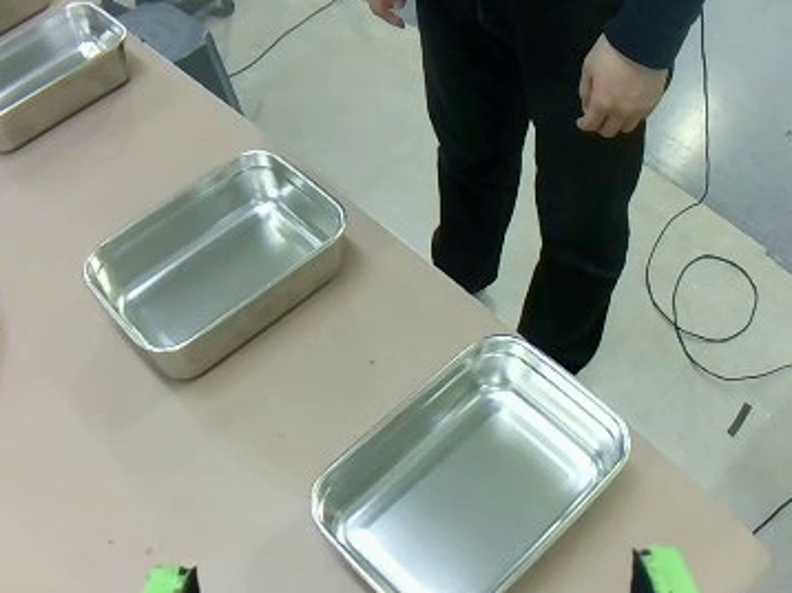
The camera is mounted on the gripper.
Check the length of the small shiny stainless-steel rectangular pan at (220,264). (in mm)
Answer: around 190 millimeters
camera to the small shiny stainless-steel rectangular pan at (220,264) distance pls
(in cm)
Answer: around 64 centimeters
